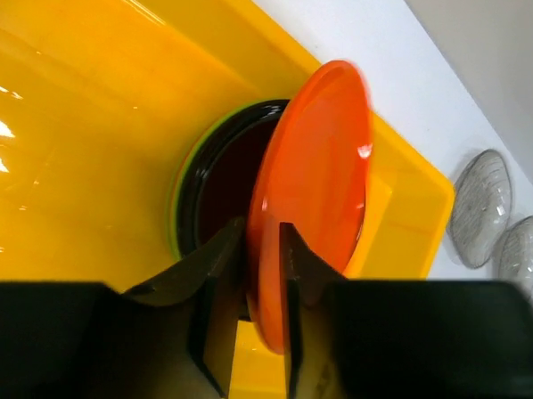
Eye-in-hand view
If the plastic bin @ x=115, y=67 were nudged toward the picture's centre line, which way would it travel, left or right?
right

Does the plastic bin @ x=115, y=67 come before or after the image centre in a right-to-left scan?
after

